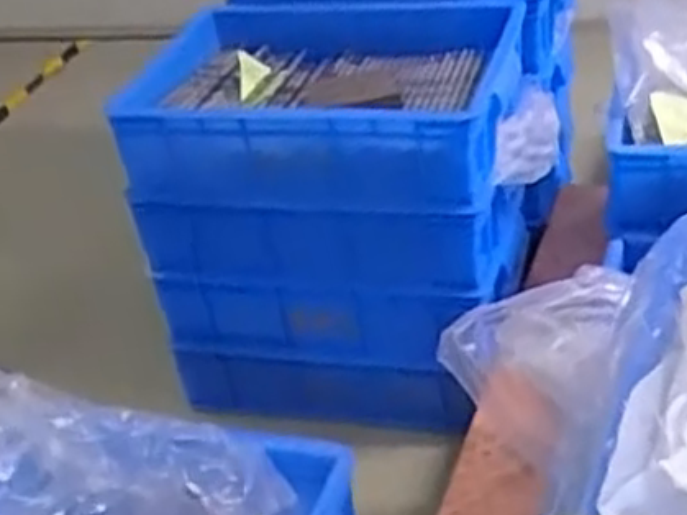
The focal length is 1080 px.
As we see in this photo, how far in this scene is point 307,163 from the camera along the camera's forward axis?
1130 millimetres

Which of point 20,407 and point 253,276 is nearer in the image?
point 20,407

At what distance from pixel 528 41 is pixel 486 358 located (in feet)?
1.286

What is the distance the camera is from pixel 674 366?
0.701m

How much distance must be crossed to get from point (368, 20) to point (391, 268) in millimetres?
296

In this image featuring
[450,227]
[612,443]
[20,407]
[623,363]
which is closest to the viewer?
[612,443]

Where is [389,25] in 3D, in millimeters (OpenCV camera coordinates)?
(53, -261, 1255)

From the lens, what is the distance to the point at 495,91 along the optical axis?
112.5cm

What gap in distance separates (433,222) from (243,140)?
0.215 metres

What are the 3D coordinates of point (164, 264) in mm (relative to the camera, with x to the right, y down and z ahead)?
(-204, 10, 1250)

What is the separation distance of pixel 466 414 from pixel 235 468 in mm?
450

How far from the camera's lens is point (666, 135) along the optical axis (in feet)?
3.779

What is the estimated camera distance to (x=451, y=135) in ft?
3.427

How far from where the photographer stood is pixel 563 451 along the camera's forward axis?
0.790 meters

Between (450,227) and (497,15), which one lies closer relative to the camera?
(450,227)

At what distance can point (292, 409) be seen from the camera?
129.9 centimetres

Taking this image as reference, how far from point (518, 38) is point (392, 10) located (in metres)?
0.161

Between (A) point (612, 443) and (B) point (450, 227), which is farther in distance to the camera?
(B) point (450, 227)

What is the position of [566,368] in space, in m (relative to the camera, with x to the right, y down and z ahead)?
(0.181, 0.090, 0.871)

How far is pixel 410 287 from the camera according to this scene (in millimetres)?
1178

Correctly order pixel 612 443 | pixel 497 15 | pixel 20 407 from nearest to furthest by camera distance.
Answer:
pixel 612 443 → pixel 20 407 → pixel 497 15

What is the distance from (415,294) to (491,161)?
6.86 inches

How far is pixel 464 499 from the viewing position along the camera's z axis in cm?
103.2
